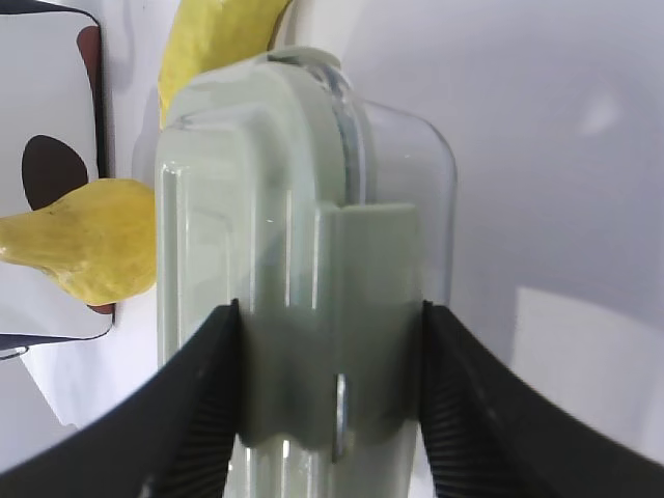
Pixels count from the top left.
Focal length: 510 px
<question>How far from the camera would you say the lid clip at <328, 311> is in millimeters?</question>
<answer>95 millimeters</answer>
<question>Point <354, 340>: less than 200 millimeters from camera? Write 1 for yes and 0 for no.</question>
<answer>1</answer>
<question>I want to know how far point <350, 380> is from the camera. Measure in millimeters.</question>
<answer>98 millimeters</answer>
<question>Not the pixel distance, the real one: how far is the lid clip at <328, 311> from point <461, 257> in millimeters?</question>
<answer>70 millimeters</answer>
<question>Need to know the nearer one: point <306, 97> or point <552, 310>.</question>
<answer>point <306, 97></answer>
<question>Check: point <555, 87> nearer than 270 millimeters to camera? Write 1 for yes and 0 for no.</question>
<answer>1</answer>
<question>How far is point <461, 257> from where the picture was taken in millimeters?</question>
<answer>153 millimeters</answer>
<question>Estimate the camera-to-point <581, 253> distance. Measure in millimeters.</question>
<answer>127 millimeters</answer>
